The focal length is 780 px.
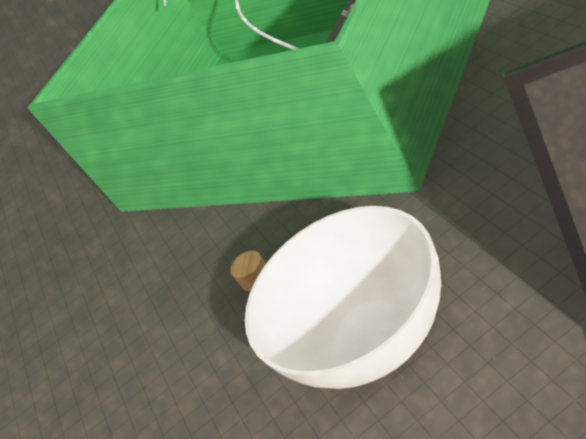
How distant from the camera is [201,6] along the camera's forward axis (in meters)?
1.051

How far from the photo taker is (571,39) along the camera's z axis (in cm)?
75.8

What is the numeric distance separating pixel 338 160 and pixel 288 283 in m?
0.137

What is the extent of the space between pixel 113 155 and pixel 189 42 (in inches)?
10.31

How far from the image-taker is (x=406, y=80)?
27.70 inches

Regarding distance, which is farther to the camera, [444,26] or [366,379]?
[444,26]

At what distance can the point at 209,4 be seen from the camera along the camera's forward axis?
104.3cm

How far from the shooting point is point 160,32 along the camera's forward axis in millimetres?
1008

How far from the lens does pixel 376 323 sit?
0.627 m

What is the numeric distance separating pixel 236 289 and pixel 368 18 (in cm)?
27.8

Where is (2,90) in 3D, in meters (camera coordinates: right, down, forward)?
(-0.543, -0.242, 1.467)

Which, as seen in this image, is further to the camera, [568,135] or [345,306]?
[345,306]

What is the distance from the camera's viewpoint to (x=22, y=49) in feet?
5.181

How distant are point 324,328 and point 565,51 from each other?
0.998 ft

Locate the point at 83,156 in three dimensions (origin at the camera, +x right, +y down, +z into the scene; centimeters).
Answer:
(-23.5, -7.1, 88.3)

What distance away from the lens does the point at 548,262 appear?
0.591 meters

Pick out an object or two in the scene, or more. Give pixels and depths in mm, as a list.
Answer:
- cylinder [247,268]: 724 mm
- bowl [346,298]: 657 mm

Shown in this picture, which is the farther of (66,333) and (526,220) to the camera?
(66,333)
